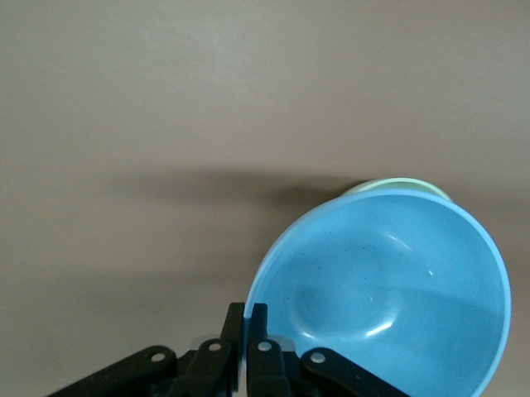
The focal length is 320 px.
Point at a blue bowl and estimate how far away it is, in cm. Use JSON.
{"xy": [389, 277], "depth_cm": 17.7}
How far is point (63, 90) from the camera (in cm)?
26.5
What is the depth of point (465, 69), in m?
0.297
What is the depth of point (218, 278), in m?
0.327
